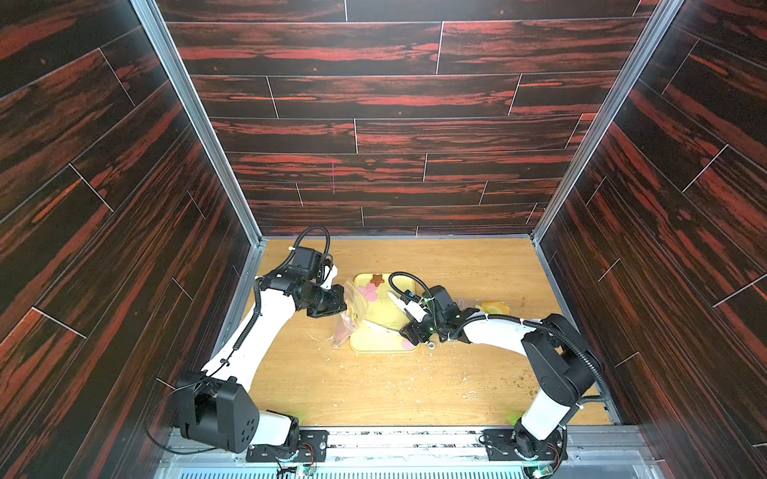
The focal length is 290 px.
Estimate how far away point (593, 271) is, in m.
0.927
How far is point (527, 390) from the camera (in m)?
0.838
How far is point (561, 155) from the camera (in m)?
0.960
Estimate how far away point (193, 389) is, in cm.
40.4
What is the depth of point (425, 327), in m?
0.817
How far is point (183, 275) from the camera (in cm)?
81.8
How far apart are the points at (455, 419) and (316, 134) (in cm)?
92.2
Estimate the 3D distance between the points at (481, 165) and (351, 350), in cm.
73.3
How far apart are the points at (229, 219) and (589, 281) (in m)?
1.249
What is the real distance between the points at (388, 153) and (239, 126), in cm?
45.9
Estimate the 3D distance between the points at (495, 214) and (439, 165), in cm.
34.8
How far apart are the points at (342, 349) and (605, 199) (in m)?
0.912
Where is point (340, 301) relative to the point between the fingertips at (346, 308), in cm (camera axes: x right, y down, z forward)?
-0.3, -3.1, -10.5
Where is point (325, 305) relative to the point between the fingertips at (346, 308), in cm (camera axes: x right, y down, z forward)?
-3.7, -2.3, -10.8
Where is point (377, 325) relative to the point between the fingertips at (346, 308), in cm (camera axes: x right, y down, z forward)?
8.1, 7.2, 12.5
